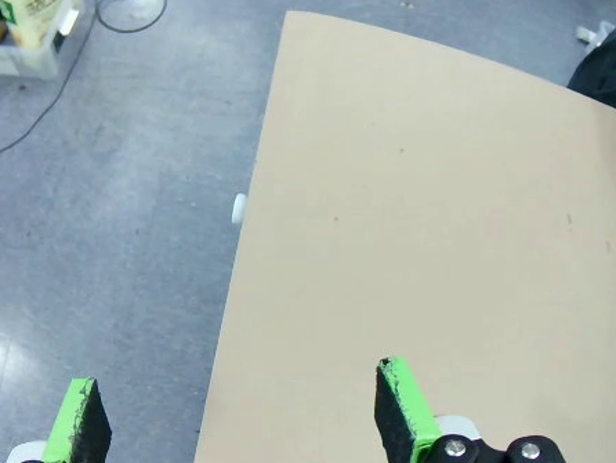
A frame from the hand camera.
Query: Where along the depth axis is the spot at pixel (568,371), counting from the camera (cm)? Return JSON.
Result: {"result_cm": 41.5}
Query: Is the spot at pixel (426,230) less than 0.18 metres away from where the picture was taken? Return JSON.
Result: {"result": false}
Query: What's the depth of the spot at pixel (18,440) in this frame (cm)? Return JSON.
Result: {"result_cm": 106.3}
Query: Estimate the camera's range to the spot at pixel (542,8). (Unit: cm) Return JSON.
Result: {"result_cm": 187.7}
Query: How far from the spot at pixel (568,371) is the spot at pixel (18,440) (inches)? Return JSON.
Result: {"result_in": 49.2}
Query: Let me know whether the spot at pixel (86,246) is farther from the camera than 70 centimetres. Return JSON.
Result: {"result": true}
